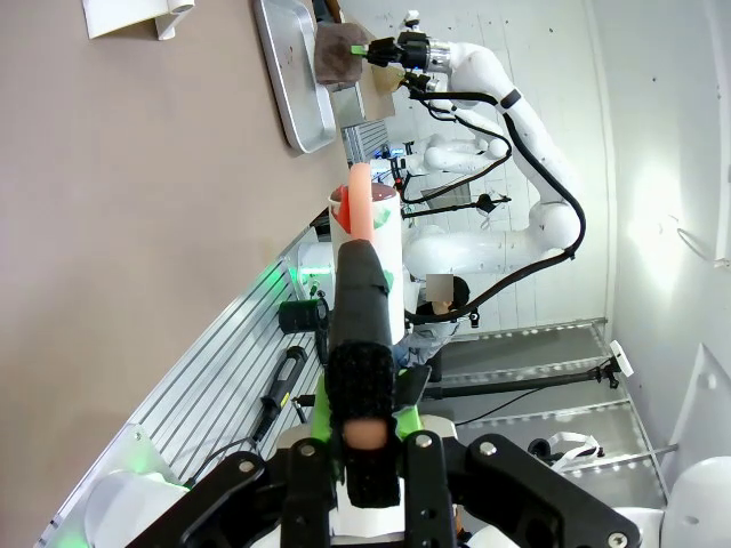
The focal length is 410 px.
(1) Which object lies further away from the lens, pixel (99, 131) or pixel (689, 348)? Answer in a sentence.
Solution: I think pixel (689, 348).
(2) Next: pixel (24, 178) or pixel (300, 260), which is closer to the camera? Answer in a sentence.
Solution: Pixel (24, 178) is the nearer one.
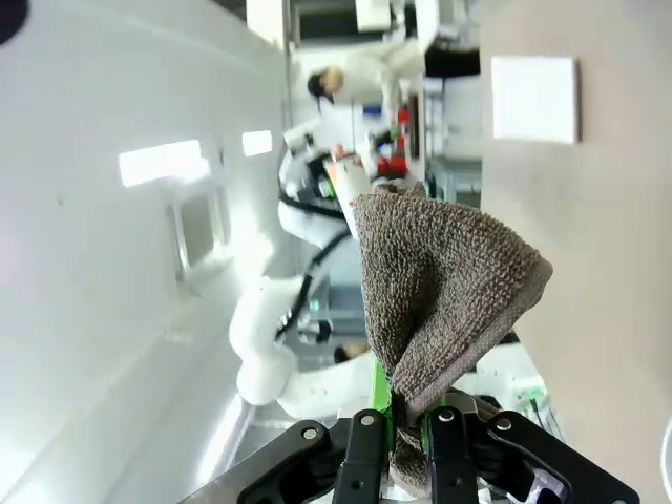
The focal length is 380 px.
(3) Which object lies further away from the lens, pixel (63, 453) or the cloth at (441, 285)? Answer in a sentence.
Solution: I think pixel (63, 453).
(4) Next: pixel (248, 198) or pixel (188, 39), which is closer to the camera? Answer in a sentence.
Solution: Pixel (188, 39) is the nearer one.
